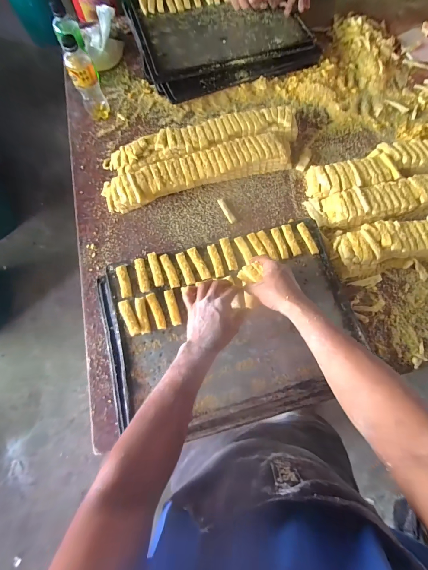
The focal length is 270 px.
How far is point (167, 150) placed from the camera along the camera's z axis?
24.72 inches

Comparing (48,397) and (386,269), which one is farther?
(48,397)

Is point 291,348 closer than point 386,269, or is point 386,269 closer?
point 291,348

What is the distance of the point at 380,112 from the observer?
70.8 centimetres

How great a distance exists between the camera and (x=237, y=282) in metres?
0.545

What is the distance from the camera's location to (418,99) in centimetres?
72.2

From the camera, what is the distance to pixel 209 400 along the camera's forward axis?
0.462 metres

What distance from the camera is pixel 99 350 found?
1.677 ft

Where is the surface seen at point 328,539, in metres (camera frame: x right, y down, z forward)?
(0.097, 0.216, 0.225)

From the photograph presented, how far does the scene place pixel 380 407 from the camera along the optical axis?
302mm

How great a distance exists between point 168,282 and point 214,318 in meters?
0.151

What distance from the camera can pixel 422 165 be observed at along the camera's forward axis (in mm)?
618

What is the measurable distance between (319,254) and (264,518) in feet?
1.483

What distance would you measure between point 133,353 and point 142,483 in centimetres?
22.8

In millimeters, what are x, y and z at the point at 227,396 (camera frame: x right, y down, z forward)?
(23, 196, 465)

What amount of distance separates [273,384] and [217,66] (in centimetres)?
80.2

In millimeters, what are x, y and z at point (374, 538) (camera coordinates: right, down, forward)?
(139, 220, 230)

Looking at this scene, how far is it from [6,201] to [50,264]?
44.1 centimetres

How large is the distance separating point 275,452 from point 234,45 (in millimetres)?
963

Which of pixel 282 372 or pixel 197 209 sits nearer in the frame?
pixel 282 372

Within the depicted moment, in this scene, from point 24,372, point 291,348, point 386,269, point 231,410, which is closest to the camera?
point 231,410

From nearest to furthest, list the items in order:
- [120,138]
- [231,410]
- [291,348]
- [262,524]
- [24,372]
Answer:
[262,524]
[231,410]
[291,348]
[120,138]
[24,372]

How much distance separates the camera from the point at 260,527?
0.228 m
